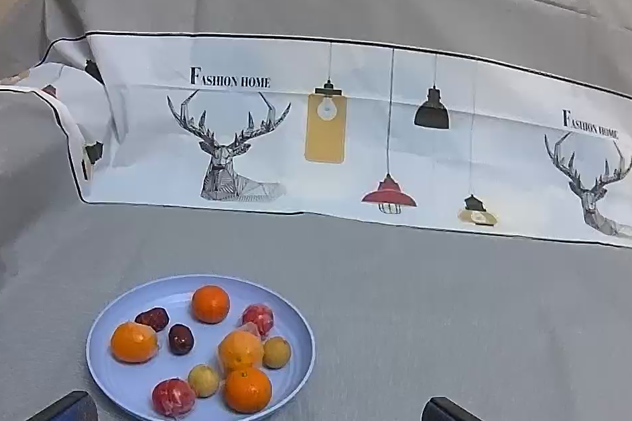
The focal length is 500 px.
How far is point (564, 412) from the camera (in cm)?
39.0
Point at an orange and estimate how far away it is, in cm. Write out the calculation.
Position in the image: (248, 389)
Opposite edges: (224, 390), (271, 390)
Apparent size = 271 − 224 = 47 px
True size ≈ 3.8 cm
Distance = focal length × true size / apparent size = 500 × 3.8 / 47 = 40.4 cm
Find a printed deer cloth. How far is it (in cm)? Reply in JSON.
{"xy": [419, 138], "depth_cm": 73.5}
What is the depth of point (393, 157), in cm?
74.2
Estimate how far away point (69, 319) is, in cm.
47.9
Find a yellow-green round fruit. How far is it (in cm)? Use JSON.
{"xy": [203, 377], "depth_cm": 39.8}
